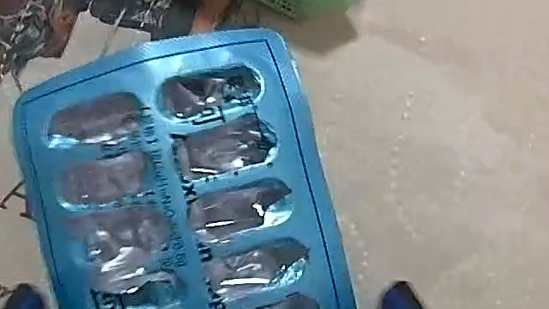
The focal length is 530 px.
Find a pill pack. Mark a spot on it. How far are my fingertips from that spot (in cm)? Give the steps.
Where the fingertips would meet: pixel (217, 306), depth: about 12.9 cm
Pill pack: pixel (193, 234), depth: about 11.0 cm
Ahead = object depth - fingertip depth = 11.0 - 12.9 = -1.9 cm
Right of the fingertips: about -0.5 cm
Down from the fingertips: about -2.1 cm
Total distance = sqrt(ahead^2 + right^2 + down^2) = sqrt((-1.9)^2 + (-0.5)^2 + (-2.1)^2) = 2.9 cm
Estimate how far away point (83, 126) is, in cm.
11.3
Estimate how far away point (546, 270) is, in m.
0.116
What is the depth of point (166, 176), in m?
0.112
